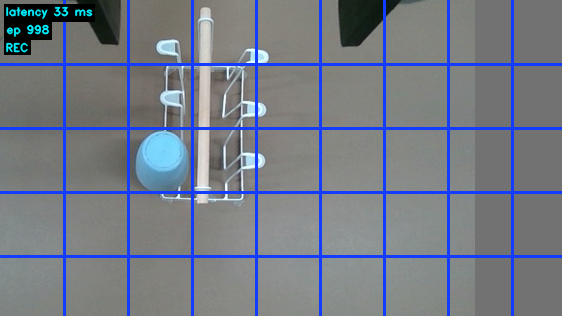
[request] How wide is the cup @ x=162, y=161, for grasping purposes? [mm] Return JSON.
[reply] {"estimate_mm": 69}
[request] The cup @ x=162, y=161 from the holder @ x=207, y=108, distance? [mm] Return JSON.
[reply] {"estimate_mm": 86}
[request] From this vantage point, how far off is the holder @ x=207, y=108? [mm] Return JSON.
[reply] {"estimate_mm": 456}
